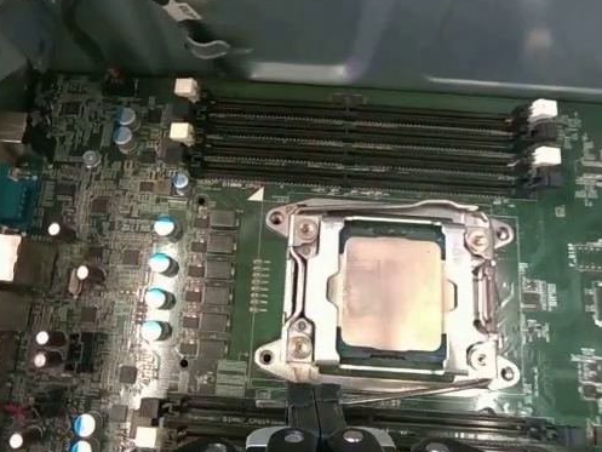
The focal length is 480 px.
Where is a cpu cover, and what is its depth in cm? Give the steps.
Pixel: (309, 289)
Edges: (285, 295), (497, 297)
Size in pixels = √((497 - 285)² + (297 - 295)²) = 212 px
Physical size ≈ 8.3 cm
Depth = focal length · physical size / size in pixels = 480 · 8.3 / 212 = 18.8 cm
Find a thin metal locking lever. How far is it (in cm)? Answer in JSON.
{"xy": [448, 388], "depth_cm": 18.3}
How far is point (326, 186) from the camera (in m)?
0.204
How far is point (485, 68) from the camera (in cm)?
19.7
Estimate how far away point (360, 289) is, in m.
0.187
